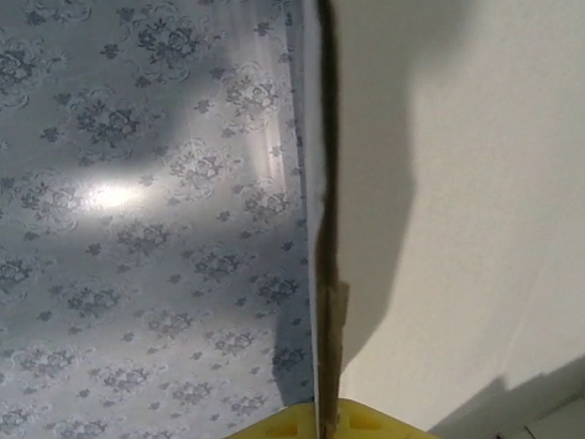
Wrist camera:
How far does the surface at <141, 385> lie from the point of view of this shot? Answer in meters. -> About 0.570 meters.
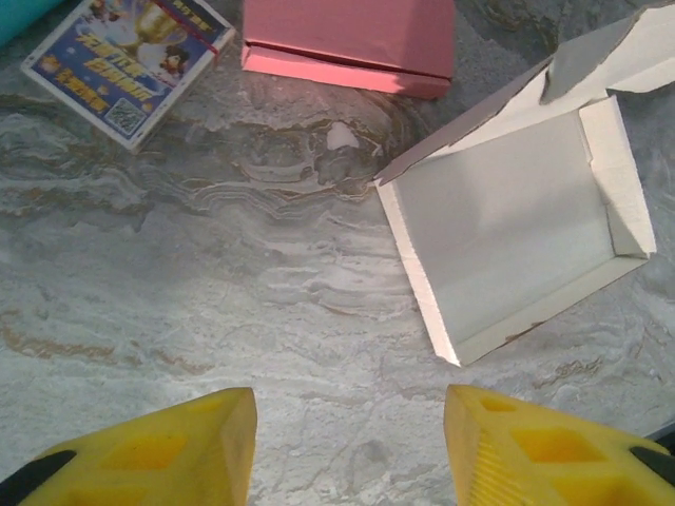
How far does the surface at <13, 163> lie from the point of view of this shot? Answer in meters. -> About 0.208 meters.
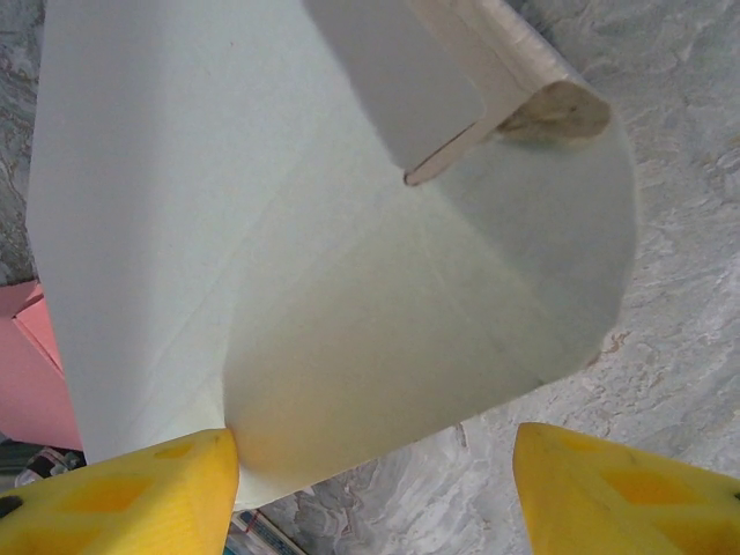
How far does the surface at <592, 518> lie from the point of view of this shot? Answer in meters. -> About 0.063 meters.
